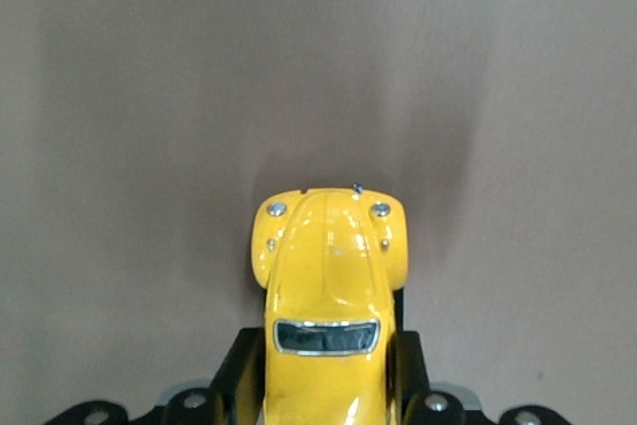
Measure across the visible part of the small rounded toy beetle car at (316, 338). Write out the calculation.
Physical span ~ 3.6 cm
Edges: (265, 338), (390, 338)
Span in pixels = 390 - 265 = 125 px
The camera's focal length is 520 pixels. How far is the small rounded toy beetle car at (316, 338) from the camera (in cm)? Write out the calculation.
Distance = focal length * physical span / span in pixels = 520 * 3.6 / 125 = 15.0 cm
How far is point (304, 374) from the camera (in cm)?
14.5
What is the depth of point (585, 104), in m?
0.168
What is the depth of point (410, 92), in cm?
16.5
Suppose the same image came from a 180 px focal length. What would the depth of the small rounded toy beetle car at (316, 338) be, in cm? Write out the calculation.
Distance = focal length * physical span / span in pixels = 180 * 3.6 / 125 = 5.2 cm
